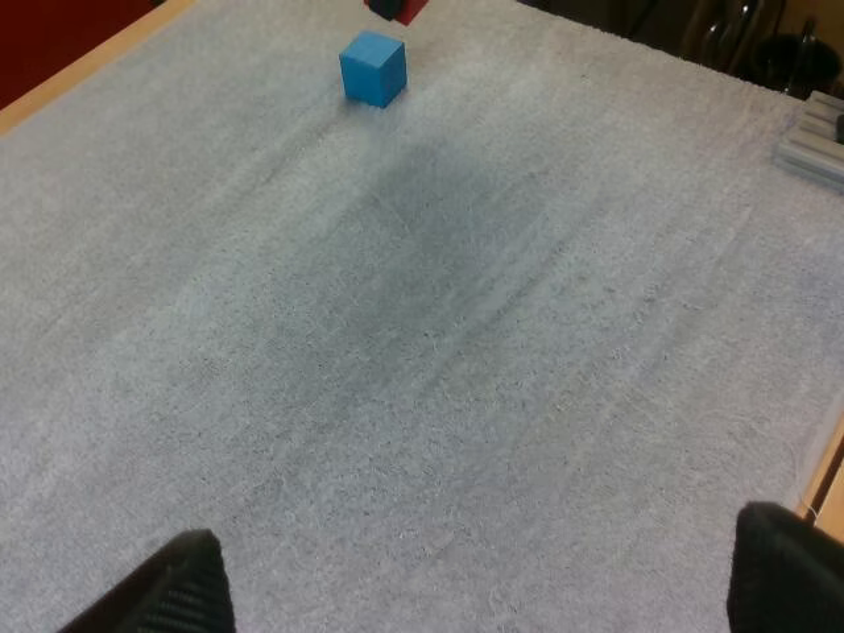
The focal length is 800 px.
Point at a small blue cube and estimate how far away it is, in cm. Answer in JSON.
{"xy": [373, 65], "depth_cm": 65.7}
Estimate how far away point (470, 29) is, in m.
0.75
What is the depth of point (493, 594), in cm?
43.8
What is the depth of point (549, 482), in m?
0.47
